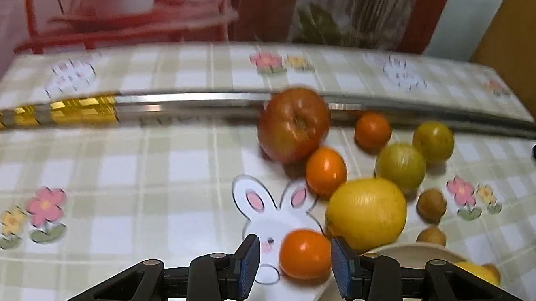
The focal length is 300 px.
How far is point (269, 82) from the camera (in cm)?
34.1
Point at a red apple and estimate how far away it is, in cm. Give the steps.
Position in the image: (296, 118)
Opposite edges: (272, 159), (314, 91)
Size in the image = √((314 - 272)² + (159 - 91)²) = 80 px
Actual size ≈ 6.6 cm
Distance = focal length · actual size / size in the image = 300 · 6.6 / 80 = 24.8 cm
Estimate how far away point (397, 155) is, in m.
0.256
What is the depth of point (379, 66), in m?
0.420
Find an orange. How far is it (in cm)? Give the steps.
Position in the image: (325, 166)
Opposite edges: (309, 186), (340, 156)
Size in the image = √((340 - 309)² + (186 - 156)²) = 43 px
Actual size ≈ 3.6 cm
Distance = focal length · actual size / size in the image = 300 · 3.6 / 43 = 25.1 cm
